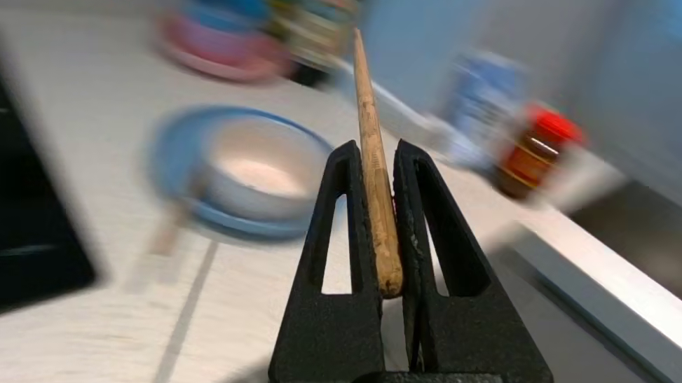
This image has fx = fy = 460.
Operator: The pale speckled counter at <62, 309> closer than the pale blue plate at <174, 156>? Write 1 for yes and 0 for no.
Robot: 1
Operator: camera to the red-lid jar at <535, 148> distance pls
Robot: ~58.1 cm
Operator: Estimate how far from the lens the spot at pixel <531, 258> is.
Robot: ~58.9 cm
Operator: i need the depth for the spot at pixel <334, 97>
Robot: ~70.5 cm
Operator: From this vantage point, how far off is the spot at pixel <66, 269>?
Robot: ~29.4 cm
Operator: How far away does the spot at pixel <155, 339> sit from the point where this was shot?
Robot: ~28.5 cm
